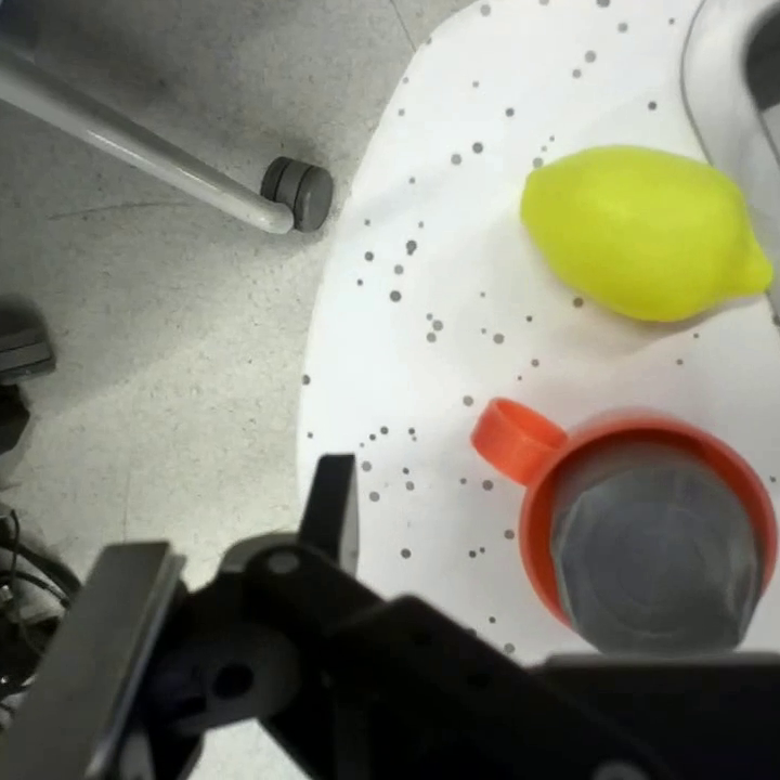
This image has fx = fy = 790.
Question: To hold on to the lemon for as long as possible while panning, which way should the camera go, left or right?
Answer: right

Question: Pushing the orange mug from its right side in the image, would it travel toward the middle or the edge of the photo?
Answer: the middle

